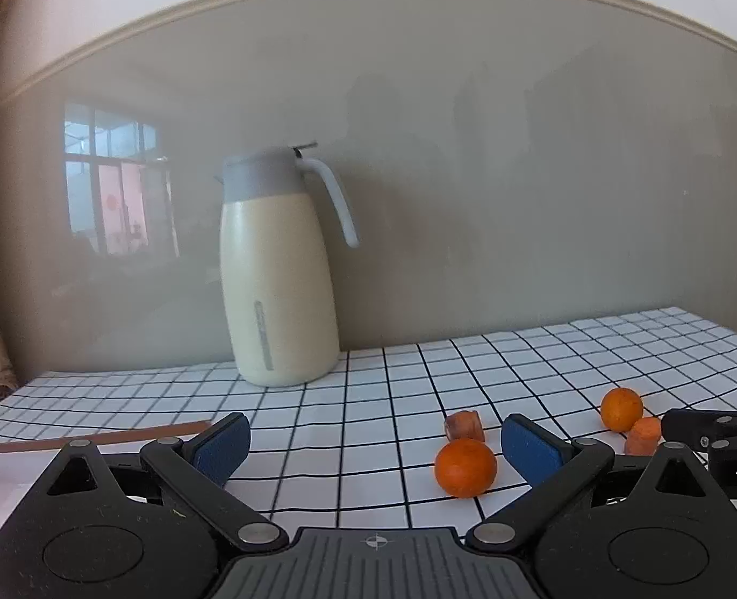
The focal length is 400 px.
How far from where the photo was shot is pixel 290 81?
0.492 m

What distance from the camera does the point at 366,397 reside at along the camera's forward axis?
411mm

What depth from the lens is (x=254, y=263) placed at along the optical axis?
42.4 cm

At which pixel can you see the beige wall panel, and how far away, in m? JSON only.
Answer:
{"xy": [538, 191], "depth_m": 0.528}

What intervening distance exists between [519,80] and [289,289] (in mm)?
436

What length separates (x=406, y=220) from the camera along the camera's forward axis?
53.4cm

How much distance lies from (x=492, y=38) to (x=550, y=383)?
0.480m

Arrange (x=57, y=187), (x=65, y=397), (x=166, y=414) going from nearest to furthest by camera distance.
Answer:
1. (x=166, y=414)
2. (x=65, y=397)
3. (x=57, y=187)

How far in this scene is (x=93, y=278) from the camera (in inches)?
21.24

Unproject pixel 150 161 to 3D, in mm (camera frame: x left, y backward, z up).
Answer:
(321, -508, 207)

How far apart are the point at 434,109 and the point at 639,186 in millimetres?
354

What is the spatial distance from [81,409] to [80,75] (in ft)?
1.771

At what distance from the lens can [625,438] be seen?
10.61 inches

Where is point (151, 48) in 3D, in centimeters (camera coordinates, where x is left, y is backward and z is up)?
(33.9, -47.1, 39.6)

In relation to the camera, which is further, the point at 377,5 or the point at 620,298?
the point at 620,298

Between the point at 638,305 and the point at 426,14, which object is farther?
the point at 638,305

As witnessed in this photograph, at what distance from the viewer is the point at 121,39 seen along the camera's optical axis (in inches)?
18.23

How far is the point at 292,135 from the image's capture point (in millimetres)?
508
